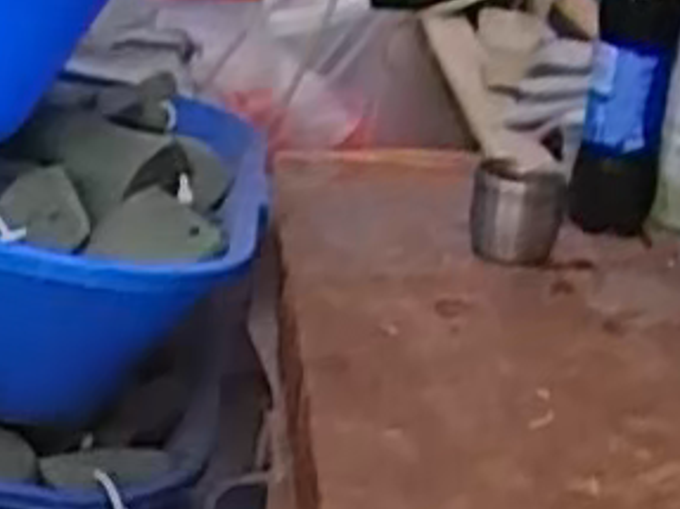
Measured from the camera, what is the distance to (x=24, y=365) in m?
1.011

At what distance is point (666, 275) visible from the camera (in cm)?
100.8

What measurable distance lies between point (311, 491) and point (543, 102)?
0.695 metres

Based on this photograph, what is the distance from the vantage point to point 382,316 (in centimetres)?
88.6

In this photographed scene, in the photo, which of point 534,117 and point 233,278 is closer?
point 233,278

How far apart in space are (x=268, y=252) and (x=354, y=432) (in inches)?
9.39

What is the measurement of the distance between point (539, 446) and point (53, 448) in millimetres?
436

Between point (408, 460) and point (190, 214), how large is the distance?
1.266 feet

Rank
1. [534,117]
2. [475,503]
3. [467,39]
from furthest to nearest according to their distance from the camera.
[467,39]
[534,117]
[475,503]

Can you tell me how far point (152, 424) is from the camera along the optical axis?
121.1 centimetres

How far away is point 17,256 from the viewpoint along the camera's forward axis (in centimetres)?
87.9

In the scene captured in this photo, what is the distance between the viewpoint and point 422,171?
1.124m

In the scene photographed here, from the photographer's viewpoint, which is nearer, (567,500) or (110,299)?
(567,500)

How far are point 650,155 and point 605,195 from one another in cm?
4.5

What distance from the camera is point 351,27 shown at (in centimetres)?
163.0

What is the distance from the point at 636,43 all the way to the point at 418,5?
711 millimetres

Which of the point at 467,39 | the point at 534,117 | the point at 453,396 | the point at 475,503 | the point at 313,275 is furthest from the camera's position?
the point at 467,39

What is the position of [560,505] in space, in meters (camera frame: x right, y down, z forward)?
(0.105, 0.120, 0.717)

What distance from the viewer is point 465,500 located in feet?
2.330

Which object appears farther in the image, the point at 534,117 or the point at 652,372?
the point at 534,117

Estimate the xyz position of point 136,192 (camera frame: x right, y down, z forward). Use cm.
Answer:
(-14.5, -4.4, 104.4)

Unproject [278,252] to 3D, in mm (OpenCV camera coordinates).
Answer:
(-40, -2, 966)

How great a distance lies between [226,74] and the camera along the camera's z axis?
1.761 m
